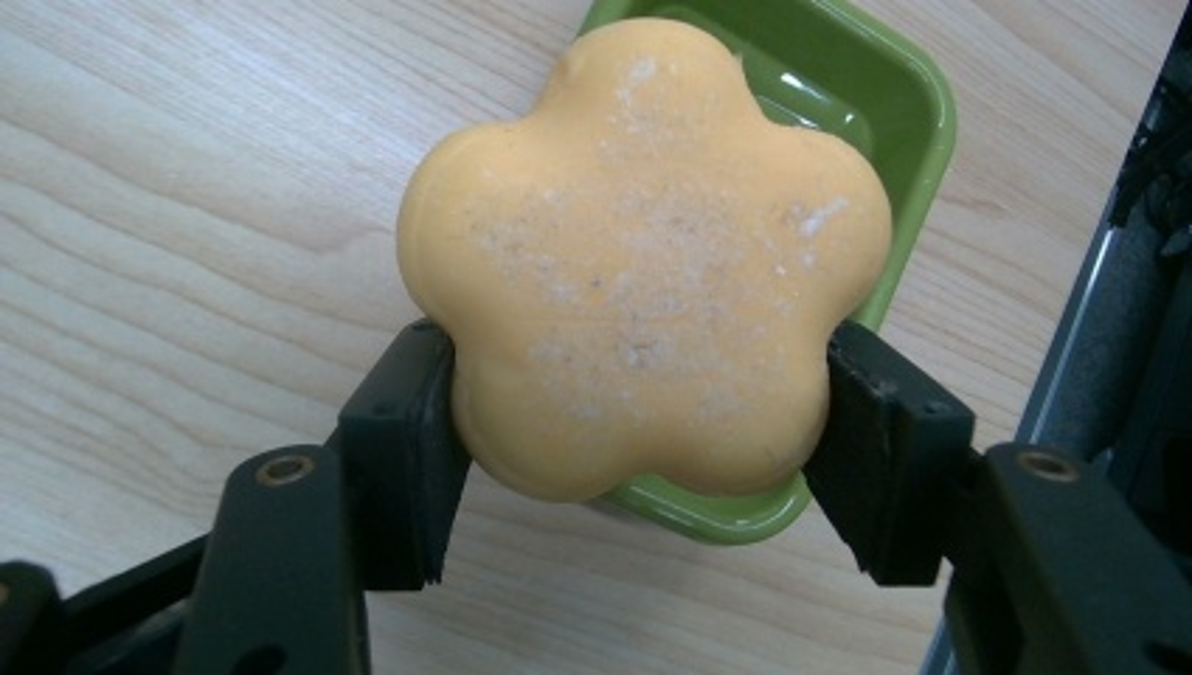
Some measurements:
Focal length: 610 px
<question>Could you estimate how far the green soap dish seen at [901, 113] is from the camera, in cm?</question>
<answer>15.9</answer>
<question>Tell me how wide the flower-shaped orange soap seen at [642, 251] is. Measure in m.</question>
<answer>0.059</answer>
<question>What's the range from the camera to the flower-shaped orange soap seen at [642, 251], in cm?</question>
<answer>7.1</answer>
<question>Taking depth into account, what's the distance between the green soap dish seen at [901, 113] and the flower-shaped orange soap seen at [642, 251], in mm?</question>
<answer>124</answer>
